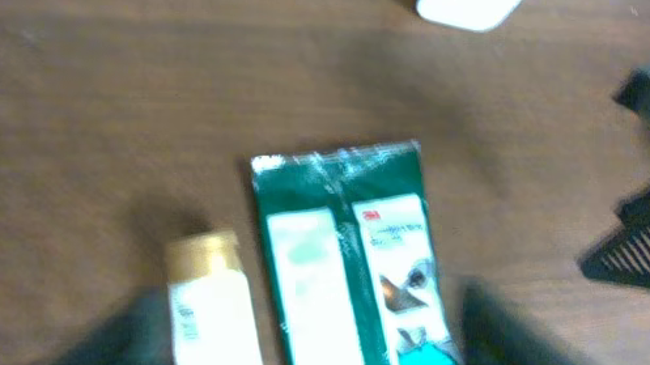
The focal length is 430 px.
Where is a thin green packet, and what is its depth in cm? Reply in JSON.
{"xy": [352, 267], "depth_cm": 32.2}
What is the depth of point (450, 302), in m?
0.347
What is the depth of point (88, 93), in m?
0.324
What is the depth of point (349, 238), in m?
0.327
